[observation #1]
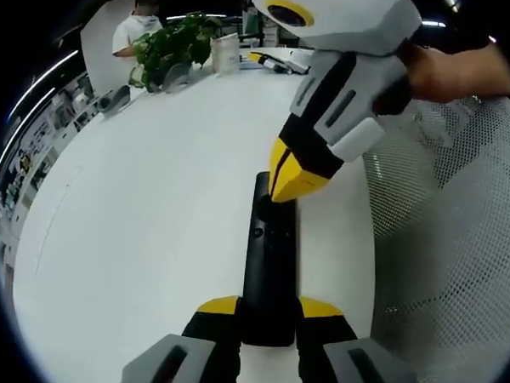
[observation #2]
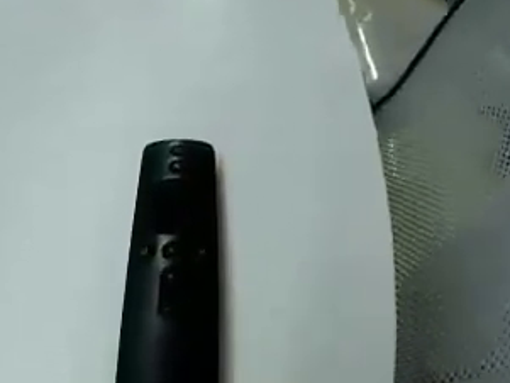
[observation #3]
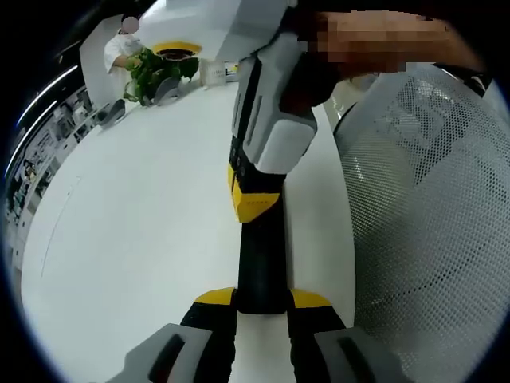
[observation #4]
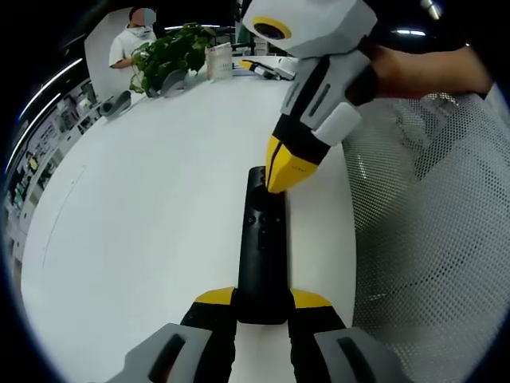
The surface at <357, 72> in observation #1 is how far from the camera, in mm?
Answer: About 67 mm.
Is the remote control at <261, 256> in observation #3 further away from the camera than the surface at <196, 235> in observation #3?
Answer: No.
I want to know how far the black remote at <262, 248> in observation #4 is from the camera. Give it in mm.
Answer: About 124 mm.
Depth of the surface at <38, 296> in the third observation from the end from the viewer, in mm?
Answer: About 135 mm.
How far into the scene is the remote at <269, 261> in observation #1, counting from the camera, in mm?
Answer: About 115 mm.
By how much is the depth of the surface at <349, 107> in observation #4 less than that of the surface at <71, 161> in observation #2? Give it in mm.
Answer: 108 mm.
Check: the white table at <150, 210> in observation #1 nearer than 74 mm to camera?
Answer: No.
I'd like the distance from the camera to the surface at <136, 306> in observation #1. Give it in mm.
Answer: About 111 mm.
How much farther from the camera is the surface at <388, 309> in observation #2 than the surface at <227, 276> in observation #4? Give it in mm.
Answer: 42 mm.
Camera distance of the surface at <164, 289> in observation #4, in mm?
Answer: About 117 mm.
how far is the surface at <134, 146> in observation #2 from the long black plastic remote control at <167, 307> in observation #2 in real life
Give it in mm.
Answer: About 111 mm.
